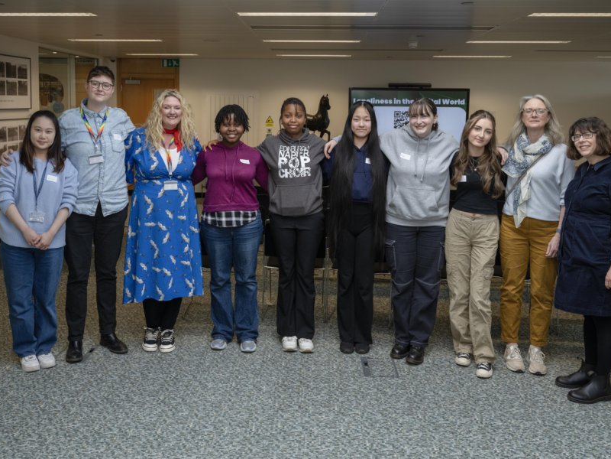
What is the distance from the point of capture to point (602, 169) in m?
2.89

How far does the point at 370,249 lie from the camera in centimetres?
347

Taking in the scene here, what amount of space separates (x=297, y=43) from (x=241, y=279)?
5.23 meters

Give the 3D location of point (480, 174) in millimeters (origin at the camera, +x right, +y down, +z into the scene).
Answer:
(1008, -320, 3260)

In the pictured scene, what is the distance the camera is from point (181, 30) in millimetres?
6794

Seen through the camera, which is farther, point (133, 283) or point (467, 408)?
point (133, 283)

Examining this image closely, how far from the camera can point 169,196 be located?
3.40 metres

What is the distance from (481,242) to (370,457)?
1462 mm

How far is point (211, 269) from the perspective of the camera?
3.62 metres

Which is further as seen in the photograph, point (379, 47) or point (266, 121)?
point (266, 121)

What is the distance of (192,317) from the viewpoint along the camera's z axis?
4.37 meters

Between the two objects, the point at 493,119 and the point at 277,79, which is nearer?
the point at 493,119

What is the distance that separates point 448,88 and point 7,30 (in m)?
7.20

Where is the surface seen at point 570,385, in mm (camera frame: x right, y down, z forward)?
(1501, 884, 3187)

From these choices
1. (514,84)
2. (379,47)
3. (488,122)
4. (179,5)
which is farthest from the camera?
(514,84)

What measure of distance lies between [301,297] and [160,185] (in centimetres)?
113

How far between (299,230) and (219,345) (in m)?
0.92

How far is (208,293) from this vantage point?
5.05 meters

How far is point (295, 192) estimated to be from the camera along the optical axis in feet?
11.2

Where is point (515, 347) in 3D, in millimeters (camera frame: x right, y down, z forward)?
(1307, 736, 3518)

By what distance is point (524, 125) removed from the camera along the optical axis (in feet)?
11.0

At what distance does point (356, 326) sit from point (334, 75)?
306 inches

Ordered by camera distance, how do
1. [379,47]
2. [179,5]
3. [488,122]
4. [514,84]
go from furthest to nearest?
1. [514,84]
2. [379,47]
3. [179,5]
4. [488,122]
